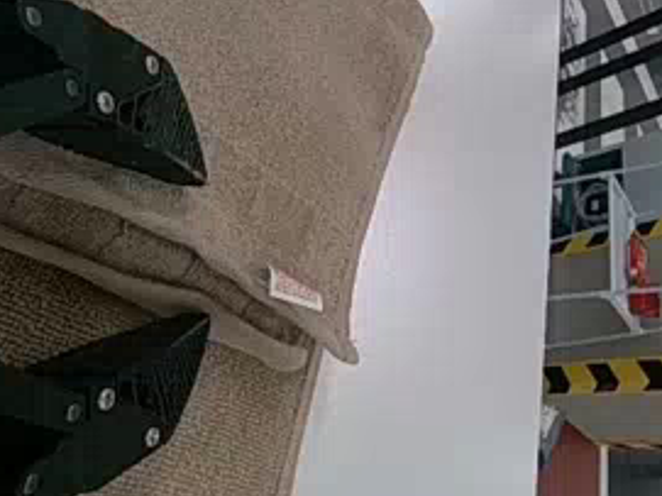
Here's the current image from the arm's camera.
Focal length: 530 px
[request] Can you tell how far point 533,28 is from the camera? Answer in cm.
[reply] 59.2 cm
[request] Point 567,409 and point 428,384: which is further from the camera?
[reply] Point 567,409
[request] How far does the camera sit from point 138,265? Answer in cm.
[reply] 19.0 cm
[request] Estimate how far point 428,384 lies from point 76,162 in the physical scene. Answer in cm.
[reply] 22.3 cm
